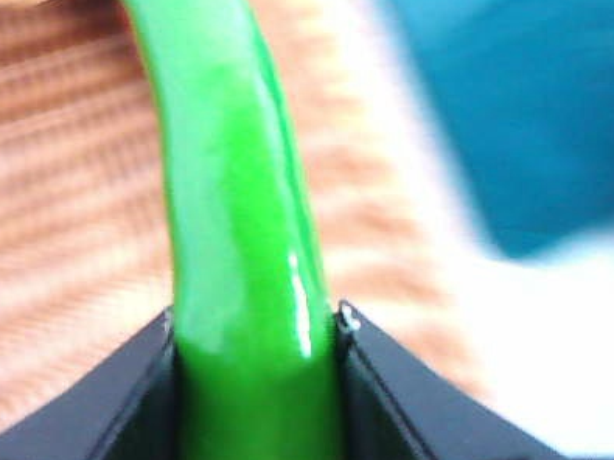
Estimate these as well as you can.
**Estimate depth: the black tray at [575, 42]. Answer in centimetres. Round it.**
30cm

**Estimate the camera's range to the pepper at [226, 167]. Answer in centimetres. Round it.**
11cm

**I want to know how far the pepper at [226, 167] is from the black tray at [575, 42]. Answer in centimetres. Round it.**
24cm

